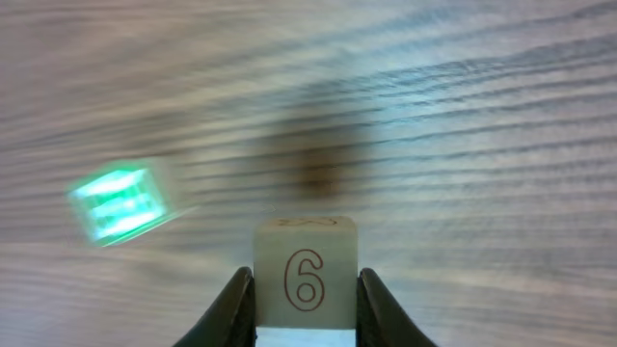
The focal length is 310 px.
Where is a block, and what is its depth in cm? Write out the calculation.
Location: (305, 253)
Edges: (254, 272), (357, 272)
Size in pixels = 357 - 254 = 103 px
Real size: about 2.9 cm
Distance = focal length * real size / size in pixels = 310 * 2.9 / 103 = 8.7 cm
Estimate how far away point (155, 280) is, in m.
0.167
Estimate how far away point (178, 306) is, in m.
0.167
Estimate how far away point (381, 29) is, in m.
0.142
